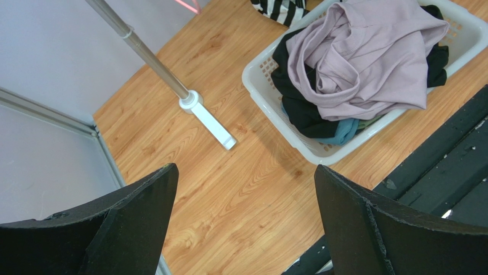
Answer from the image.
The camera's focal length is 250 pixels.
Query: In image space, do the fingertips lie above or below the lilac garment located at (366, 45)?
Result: below
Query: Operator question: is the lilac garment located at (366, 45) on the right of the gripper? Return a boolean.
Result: true
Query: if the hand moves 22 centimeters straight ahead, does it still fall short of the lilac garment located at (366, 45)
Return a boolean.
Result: true
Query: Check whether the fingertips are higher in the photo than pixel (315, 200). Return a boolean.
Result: true
